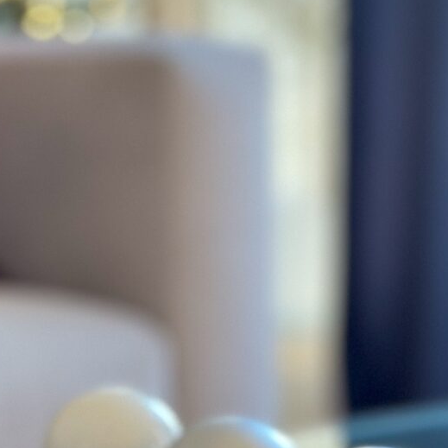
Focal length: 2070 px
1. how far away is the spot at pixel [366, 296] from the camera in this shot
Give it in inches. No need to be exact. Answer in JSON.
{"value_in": 120}
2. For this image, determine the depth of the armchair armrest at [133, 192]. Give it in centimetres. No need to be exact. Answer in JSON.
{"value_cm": 207}
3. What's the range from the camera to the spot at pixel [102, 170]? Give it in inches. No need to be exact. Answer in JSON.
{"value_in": 83}
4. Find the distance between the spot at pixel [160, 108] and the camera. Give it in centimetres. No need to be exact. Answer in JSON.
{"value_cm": 203}
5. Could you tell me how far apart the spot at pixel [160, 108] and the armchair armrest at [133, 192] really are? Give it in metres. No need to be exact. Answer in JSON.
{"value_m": 0.09}
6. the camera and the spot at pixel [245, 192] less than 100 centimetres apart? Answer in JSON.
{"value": false}
